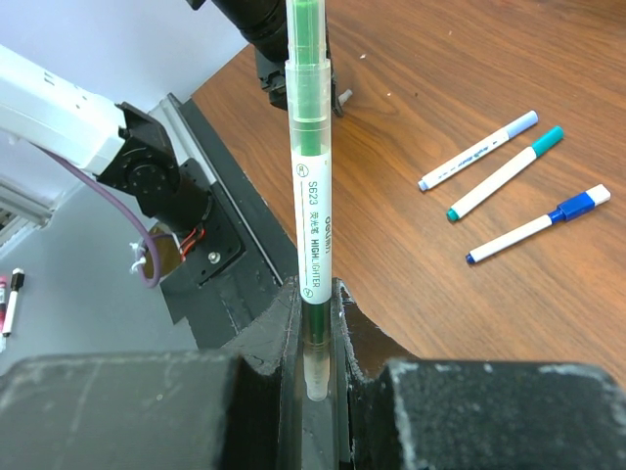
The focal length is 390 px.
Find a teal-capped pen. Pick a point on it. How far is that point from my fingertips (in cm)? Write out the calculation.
Where the fingertips would meet: at (317, 287), depth ≈ 14.9 cm
Teal-capped pen: at (464, 206), depth ≈ 34.2 cm
Ahead = object depth − fingertip depth = 34.2 − 14.9 = 19.3 cm
Right of the fingertips ≈ 12.9 cm
Down from the fingertips ≈ -4.9 cm
Straight-line distance = √(ahead² + right² + down²) = √(19.3² + 12.9² + (-4.9)²) = 23.7 cm
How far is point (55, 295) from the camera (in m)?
0.553
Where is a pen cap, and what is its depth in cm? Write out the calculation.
Pixel: (549, 139)
Edge pixels: (534, 151), (562, 130)
Apparent size = √((562 − 534)² + (151 − 130)²) = 35 px
Physical size ≈ 3.0 cm
Depth = focal length × physical size / apparent size = 390 × 3.0 / 35 = 33.4 cm
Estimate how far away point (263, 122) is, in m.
0.529
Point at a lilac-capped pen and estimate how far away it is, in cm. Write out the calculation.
Pixel: (529, 119)
Edge pixels: (420, 187), (536, 114)
Apparent size = √((536 − 420)² + (187 − 114)²) = 137 px
Physical size ≈ 12.2 cm
Depth = focal length × physical size / apparent size = 390 × 12.2 / 137 = 34.7 cm
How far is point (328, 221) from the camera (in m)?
0.107
